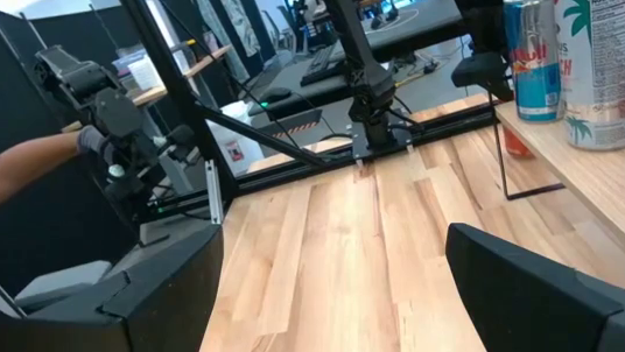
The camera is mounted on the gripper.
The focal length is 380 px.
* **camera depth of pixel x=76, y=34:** 302.2 cm
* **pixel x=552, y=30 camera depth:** 36.0 cm
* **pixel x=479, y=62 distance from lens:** 51.0 cm
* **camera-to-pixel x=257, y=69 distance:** 513.3 cm
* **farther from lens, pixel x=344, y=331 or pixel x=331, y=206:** pixel x=331, y=206
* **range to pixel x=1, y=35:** 209.9 cm
